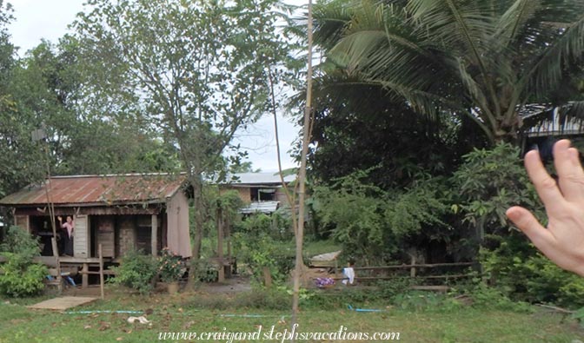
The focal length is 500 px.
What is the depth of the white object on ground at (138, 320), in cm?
778.1
